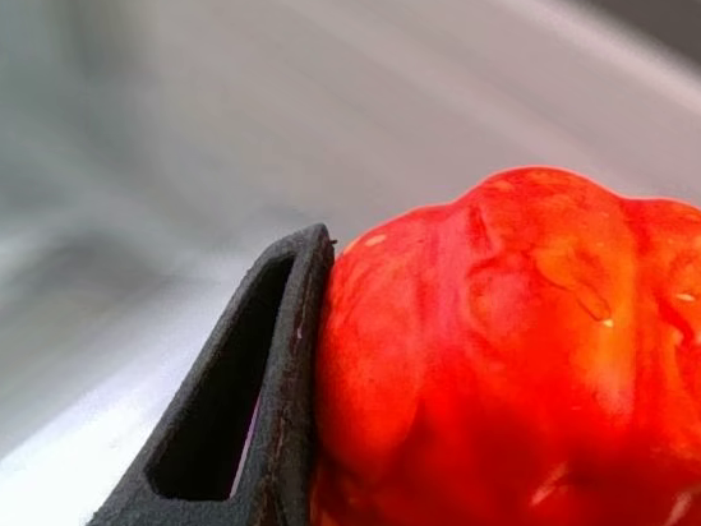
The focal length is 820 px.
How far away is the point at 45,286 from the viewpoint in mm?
544

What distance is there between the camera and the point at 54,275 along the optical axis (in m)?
0.545

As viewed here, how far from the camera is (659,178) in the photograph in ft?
0.867

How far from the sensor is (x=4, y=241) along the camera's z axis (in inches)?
21.75

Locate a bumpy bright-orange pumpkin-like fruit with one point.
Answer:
(562, 432)

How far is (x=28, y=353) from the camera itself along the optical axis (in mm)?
518
